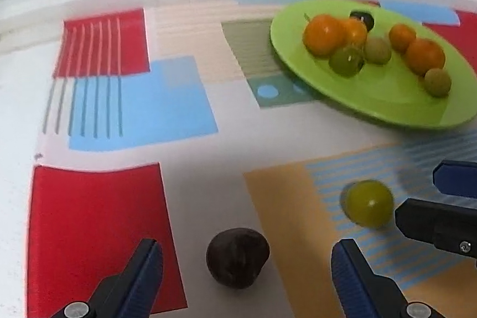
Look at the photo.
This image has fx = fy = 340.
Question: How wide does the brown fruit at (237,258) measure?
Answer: Maybe 28 mm.

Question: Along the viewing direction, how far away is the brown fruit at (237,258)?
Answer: About 150 mm from the camera.

